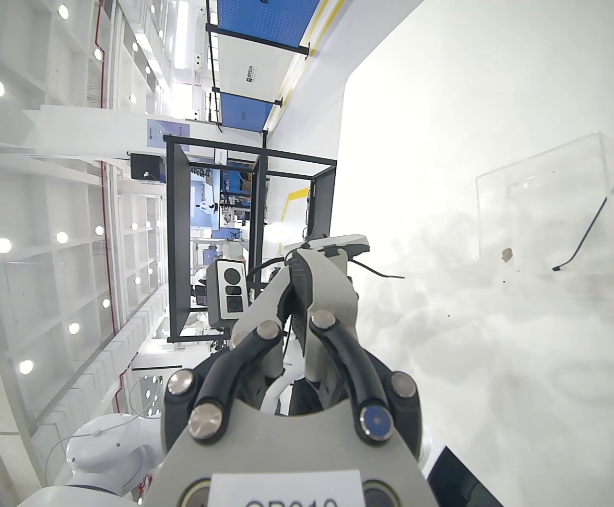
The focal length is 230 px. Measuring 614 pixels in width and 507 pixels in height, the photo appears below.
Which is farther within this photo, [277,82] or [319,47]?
[277,82]

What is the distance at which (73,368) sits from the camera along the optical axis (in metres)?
3.12

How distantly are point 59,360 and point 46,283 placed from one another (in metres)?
1.08

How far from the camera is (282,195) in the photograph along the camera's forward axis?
3367 millimetres

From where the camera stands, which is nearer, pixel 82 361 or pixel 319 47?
pixel 319 47

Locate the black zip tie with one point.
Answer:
(384,274)

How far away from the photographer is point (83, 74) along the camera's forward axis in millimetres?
2913

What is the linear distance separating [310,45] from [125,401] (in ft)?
19.43

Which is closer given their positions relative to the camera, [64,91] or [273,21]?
[273,21]

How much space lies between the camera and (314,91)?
2.35 m

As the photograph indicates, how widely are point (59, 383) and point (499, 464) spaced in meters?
4.58

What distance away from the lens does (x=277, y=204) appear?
353.0cm

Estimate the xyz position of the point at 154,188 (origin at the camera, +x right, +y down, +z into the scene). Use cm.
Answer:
(-277.7, -116.2, 438.7)

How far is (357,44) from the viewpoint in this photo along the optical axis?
1.60m

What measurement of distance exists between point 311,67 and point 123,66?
3529 millimetres

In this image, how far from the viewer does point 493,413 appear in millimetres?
221

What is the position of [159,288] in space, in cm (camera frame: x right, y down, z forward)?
(-313.5, 86.9, 515.1)

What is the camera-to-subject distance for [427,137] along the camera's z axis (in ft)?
1.05
